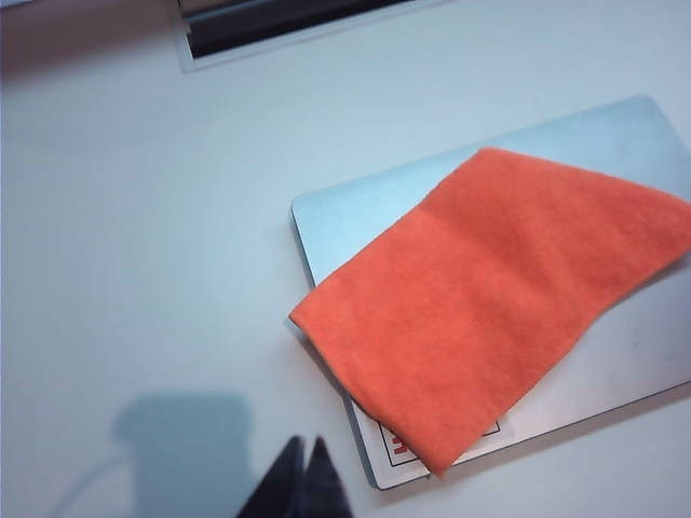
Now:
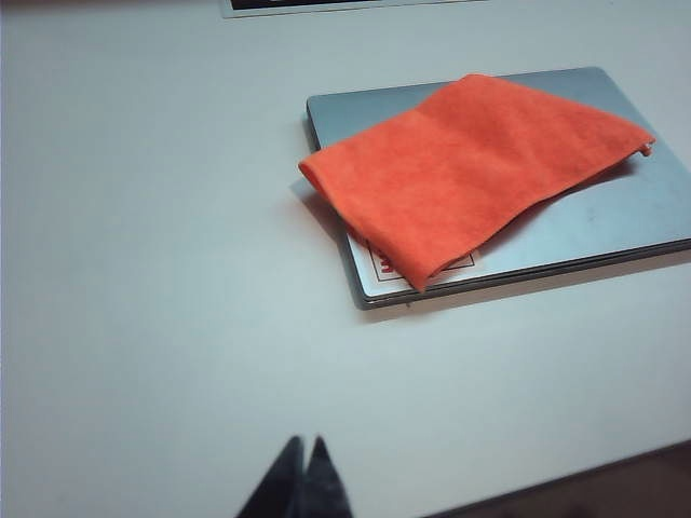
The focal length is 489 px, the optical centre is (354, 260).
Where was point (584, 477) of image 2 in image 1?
out of view
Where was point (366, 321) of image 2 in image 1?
[383, 502]
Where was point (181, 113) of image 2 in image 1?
[154, 230]
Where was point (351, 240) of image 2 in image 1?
[357, 409]
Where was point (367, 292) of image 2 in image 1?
[380, 484]
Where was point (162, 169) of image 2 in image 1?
[142, 316]
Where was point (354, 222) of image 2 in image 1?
[358, 396]
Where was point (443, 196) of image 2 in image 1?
[458, 342]
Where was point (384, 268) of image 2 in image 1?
[397, 447]
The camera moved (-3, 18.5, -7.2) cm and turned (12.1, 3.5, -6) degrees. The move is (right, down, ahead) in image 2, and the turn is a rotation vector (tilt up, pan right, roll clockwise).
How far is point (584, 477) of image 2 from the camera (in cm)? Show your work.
In image 1: out of view, so can't triangulate
Estimated depth ~ 30.9 cm
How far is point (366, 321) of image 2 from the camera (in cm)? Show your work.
In image 1: (383, 502)
Lens distortion: small
With the camera's turn undone = (383, 502) rotated by (-12.1, -3.5, 6) degrees = (320, 648)
Shift in y = 648 - 321 = 327 px
Pixels from centre = 648 - 260 = 388 px
Depth = (focal length * move down - pixels from centre * move ahead) / shift = (489 * 18.5 - 388 * (-7.2)) / 327 = (9046.5 - (-2793.6)) / 327 = 11840.1 / 327 = 36.2 cm
